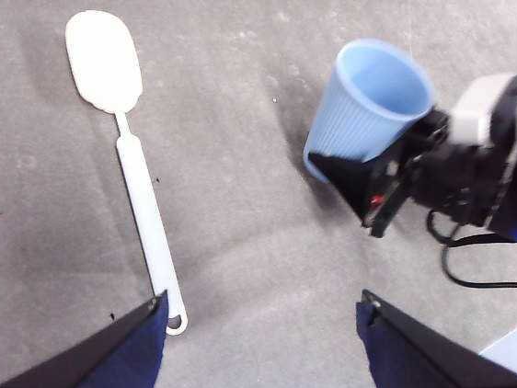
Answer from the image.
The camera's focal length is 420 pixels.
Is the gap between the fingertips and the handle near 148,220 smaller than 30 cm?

Yes.

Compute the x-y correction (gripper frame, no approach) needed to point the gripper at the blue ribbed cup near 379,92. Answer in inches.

4.0 in right; 1.9 in up.

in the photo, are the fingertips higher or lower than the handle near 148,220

Lower.

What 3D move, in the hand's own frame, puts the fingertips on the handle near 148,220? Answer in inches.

3.6 in left; 1.7 in down; 7.6 in forward.

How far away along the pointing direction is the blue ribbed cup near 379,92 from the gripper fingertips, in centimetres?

27.2 cm.

